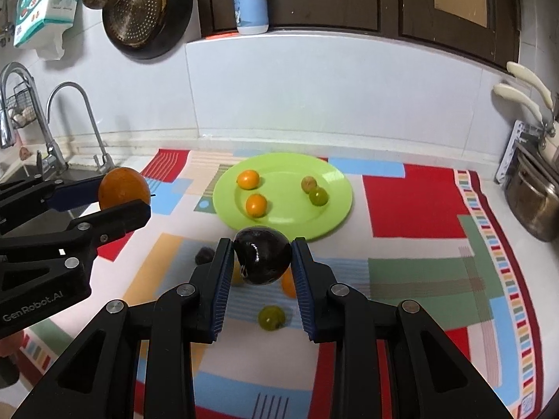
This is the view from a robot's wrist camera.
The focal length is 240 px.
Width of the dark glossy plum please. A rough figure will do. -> 3 cm
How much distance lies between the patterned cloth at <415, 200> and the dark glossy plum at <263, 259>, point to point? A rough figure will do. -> 36 cm
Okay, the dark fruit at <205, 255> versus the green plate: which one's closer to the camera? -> the dark fruit
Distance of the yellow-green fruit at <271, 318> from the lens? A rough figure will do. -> 21 cm
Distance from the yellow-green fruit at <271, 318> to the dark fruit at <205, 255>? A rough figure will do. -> 11 cm
